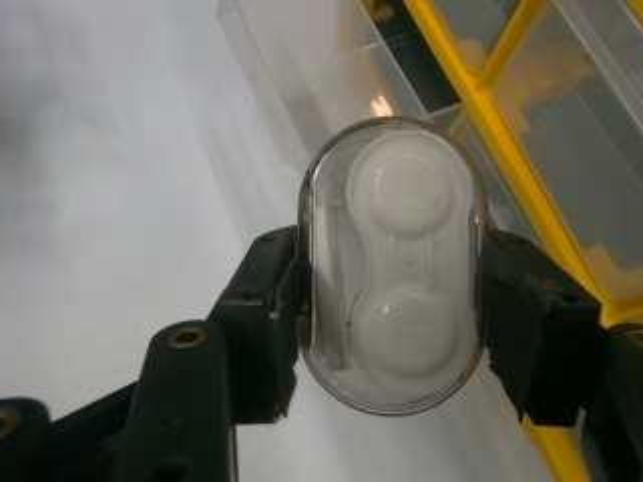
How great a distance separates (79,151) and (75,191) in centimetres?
3.3

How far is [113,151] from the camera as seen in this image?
1.095 ft

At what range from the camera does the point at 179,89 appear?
1.157 ft

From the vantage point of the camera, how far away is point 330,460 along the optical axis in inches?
10.58

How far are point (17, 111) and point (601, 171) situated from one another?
391mm

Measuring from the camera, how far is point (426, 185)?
8.2 centimetres

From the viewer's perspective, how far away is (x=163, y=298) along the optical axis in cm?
30.0

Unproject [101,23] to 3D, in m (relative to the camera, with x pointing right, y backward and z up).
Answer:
(-0.183, -0.371, 0.182)

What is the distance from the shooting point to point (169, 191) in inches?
12.76

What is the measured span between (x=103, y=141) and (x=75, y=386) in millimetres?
176

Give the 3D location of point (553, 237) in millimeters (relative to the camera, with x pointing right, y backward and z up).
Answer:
(105, -191, 1)

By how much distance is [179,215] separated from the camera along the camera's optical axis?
0.319 m

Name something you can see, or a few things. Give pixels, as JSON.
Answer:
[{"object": "clear oval case", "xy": [392, 266]}]

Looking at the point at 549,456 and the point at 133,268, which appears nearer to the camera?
the point at 549,456

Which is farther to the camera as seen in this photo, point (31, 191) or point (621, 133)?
point (31, 191)

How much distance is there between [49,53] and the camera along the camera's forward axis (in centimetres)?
36.0

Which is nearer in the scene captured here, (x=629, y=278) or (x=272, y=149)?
(x=629, y=278)

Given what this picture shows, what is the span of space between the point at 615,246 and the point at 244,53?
8.22 inches
